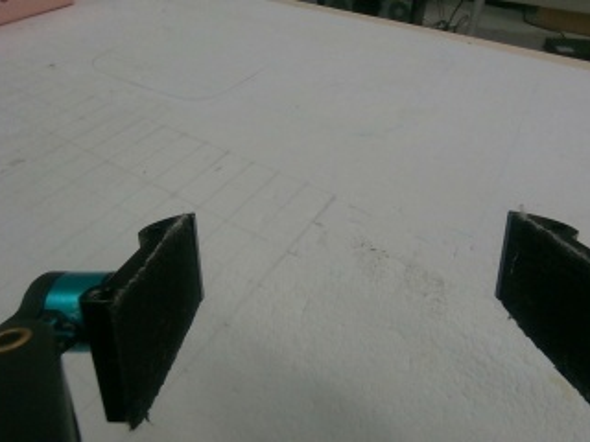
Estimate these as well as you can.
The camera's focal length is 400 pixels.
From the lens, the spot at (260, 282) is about 7.3 inches away.
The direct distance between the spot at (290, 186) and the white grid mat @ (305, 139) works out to 1.9 inches.
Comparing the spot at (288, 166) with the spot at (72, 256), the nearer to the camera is the spot at (72, 256).
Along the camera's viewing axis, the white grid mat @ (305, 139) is 10.5 inches out.
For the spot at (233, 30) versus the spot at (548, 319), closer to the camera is the spot at (548, 319).
